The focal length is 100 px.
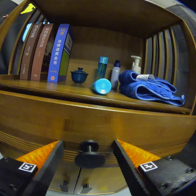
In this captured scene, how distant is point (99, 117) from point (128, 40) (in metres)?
0.55

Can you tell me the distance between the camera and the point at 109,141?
0.14m

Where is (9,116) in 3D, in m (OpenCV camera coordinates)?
(-0.136, 0.033, 0.118)

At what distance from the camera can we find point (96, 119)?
133 mm

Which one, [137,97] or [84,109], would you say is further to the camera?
[137,97]

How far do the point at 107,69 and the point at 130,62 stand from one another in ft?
0.44

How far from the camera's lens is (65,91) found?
0.540ft

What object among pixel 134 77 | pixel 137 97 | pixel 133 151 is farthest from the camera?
pixel 134 77

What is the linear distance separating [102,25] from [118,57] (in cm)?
22.2

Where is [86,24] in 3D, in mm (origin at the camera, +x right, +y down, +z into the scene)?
(-51, -447, 417)

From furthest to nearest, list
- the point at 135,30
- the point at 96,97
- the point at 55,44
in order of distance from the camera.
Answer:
the point at 135,30
the point at 55,44
the point at 96,97

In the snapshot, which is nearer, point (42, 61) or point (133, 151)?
point (133, 151)

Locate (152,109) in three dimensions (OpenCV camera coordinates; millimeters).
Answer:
(102, 23, 176)

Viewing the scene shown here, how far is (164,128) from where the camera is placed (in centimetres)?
15.2

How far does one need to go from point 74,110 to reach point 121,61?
46.3 centimetres

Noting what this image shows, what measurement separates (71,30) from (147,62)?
40.0 cm

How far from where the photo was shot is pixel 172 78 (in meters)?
0.29

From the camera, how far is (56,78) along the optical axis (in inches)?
13.29

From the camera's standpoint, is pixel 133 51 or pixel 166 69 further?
pixel 133 51

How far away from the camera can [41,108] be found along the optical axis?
0.400 ft

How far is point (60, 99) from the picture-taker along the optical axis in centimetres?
15.3

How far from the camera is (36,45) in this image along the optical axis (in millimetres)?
283

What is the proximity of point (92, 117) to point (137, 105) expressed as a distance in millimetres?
85
